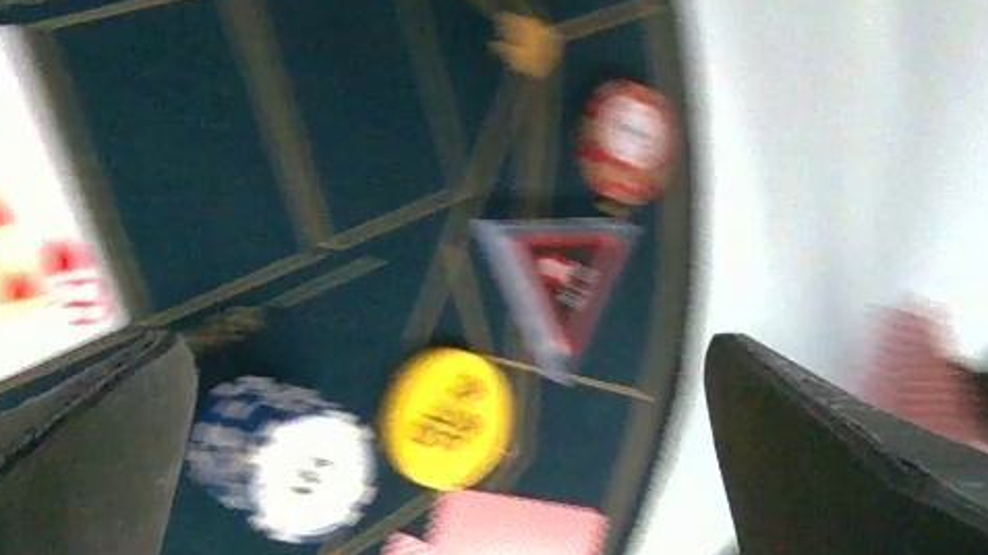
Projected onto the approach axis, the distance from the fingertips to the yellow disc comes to 77mm.
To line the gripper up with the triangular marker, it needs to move 42mm to the right.
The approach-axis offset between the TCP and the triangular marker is 133mm.
